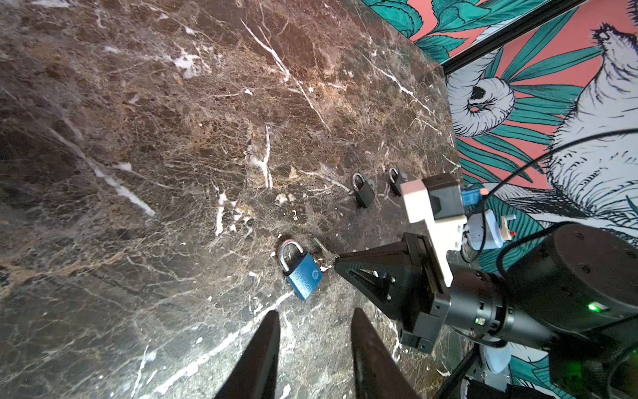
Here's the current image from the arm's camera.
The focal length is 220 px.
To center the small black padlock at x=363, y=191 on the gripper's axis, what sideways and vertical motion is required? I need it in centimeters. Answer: 8 cm to the right and 7 cm down
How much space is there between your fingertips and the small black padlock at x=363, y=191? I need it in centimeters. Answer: about 27 cm
